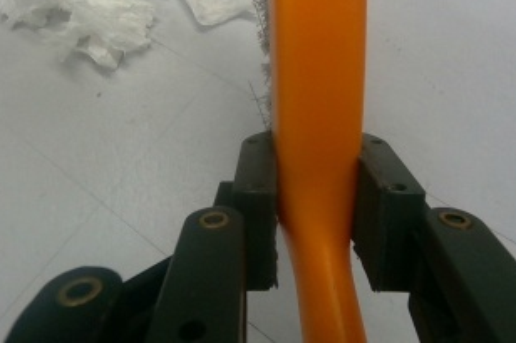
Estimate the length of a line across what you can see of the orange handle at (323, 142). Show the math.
True size: about 2.1 cm
Opposite edges: (275, 142), (359, 142)
Size in pixels = 359 - 275 = 84 px
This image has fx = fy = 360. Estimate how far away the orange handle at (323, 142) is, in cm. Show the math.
Depth = focal length * true size / size in pixels = 360 * 2.1 / 84 = 9.0 cm
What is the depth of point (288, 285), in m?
0.16
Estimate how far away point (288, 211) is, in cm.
9.6
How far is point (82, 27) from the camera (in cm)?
23.5
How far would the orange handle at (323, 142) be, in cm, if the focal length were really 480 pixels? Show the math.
Depth = focal length * true size / size in pixels = 480 * 2.1 / 84 = 12.0 cm
